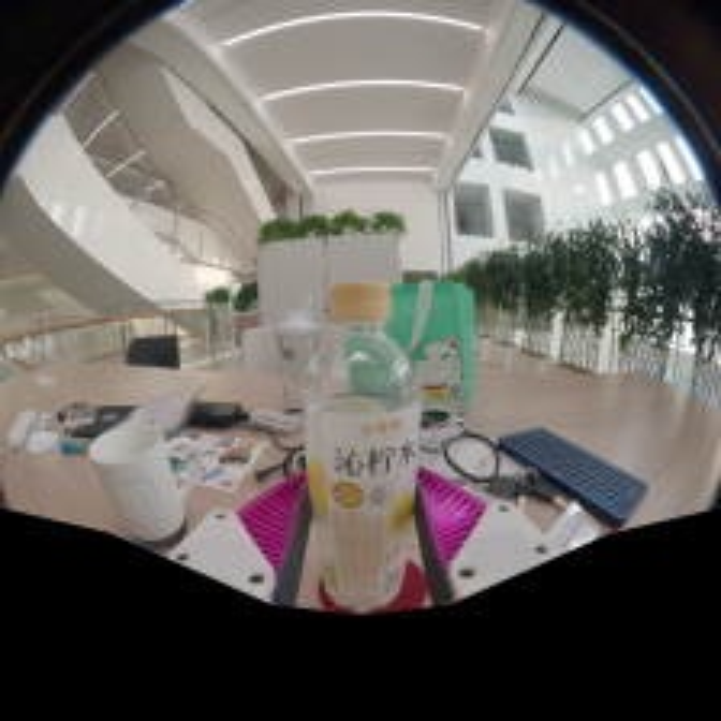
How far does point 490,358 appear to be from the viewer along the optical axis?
4268mm

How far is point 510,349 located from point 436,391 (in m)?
3.657

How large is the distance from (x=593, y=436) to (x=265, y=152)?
7822mm

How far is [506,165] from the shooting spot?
186.55 inches

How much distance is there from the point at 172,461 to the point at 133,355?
159.0 centimetres

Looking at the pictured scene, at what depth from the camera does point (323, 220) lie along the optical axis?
2945 mm

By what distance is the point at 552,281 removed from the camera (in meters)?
2.555

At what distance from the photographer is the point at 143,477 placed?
6.63 inches

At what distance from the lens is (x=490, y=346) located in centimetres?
423.8

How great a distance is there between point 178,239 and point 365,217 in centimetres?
416.0

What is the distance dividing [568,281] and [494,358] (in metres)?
2.034

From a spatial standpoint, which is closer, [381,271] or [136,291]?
[381,271]

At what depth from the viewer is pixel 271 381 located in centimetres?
84.3

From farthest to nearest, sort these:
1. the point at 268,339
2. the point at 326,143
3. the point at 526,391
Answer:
1. the point at 326,143
2. the point at 268,339
3. the point at 526,391

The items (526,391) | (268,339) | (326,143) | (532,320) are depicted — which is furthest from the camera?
(326,143)

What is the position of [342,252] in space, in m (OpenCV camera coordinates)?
(-0.193, -1.145, 2.884)

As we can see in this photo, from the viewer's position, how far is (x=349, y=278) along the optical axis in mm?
2922

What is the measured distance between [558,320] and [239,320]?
381.9 centimetres

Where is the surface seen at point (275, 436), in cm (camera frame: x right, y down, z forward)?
(-14.9, 13.4, 46.2)

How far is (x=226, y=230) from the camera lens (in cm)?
563.5

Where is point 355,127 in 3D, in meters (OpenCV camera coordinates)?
(-0.119, -5.432, 4.889)

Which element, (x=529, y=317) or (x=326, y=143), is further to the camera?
(x=326, y=143)
